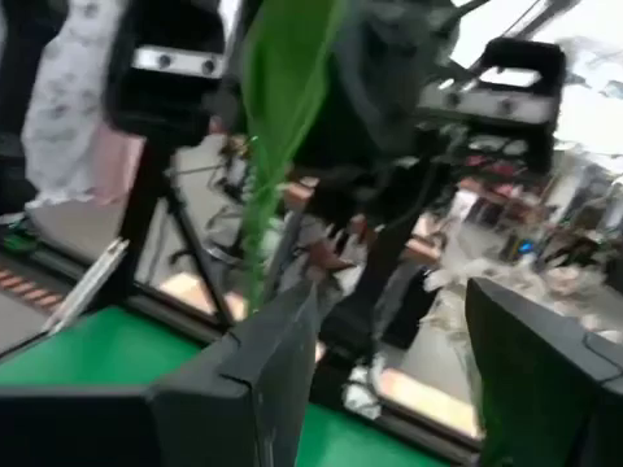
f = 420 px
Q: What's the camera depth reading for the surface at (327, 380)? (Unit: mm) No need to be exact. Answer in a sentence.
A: From the viewpoint of this photo, the surface at (327, 380) is 633 mm away.
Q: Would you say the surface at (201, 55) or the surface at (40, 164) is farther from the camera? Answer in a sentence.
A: Between the surface at (201, 55) and the surface at (40, 164), the one lying at greater depth is the surface at (40, 164).
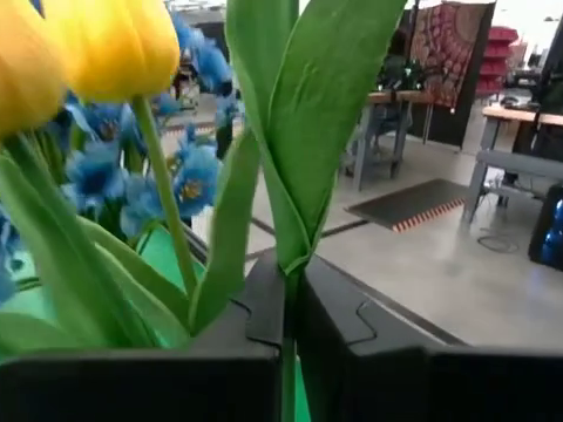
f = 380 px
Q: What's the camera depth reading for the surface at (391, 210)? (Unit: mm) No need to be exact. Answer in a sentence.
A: From the viewpoint of this photo, the surface at (391, 210) is 3039 mm away.
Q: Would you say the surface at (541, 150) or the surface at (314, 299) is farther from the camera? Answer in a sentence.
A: Between the surface at (541, 150) and the surface at (314, 299), the one lying at greater depth is the surface at (541, 150).
